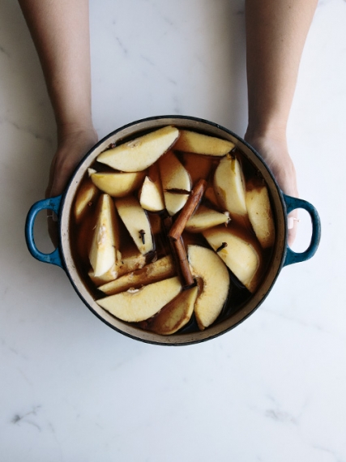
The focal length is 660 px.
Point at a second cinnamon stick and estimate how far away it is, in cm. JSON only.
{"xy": [187, 210], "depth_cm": 67.8}
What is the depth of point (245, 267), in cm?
68.3
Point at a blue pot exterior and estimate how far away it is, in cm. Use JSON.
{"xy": [183, 122], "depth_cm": 67.6}
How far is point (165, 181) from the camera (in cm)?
68.3
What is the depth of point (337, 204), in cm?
76.3
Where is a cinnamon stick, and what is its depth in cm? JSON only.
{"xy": [179, 255], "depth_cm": 67.7}
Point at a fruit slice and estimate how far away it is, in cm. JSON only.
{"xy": [142, 301], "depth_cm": 68.3}
